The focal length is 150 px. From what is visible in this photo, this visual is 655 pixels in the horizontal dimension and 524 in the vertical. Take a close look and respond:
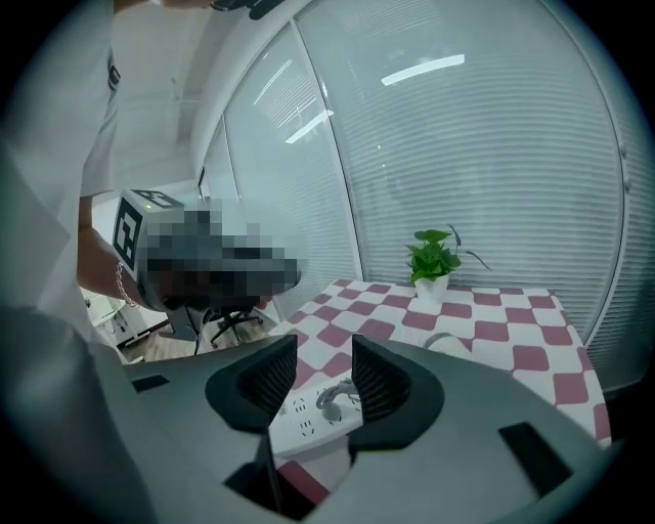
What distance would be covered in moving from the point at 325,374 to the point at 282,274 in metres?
0.273

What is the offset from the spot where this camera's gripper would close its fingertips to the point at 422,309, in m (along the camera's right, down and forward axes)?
(0.275, 0.091, 0.283)

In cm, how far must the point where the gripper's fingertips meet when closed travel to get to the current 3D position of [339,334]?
32.1

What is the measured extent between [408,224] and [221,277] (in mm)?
574

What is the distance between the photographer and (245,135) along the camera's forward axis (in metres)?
0.894

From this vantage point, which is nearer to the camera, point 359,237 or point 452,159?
point 452,159

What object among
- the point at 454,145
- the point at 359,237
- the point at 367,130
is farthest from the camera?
the point at 359,237

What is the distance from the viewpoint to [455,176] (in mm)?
356

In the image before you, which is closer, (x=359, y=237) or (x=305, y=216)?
(x=359, y=237)

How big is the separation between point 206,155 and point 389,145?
2.415 m

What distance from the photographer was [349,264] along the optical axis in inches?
29.36

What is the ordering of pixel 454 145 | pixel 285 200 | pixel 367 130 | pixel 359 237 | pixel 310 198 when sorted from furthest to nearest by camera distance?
pixel 285 200, pixel 310 198, pixel 359 237, pixel 367 130, pixel 454 145

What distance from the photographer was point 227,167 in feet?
3.988

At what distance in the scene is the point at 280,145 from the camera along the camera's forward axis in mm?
728

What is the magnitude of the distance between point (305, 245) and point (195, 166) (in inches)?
117.95

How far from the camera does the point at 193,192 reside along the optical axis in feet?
7.595

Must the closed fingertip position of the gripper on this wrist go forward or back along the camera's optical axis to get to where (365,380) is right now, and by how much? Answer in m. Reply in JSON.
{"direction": "back", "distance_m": 0.026}

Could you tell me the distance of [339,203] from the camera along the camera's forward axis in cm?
65.5

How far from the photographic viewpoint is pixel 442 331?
29.5 centimetres

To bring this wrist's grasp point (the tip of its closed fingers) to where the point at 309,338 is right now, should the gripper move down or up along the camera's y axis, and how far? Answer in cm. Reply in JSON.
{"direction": "down", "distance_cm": 16.5}

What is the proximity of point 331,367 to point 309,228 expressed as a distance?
676 mm

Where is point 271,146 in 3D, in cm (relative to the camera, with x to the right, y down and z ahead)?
(-33.6, -67.0, 77.4)

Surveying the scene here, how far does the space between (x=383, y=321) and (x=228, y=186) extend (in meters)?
1.733

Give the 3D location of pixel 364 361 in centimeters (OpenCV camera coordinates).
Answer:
(2.2, 6.1, 8.1)

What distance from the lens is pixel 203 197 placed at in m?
2.373

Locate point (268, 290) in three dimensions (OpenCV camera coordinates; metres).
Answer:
(-0.050, 0.026, 0.124)

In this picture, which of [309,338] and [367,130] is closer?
[309,338]
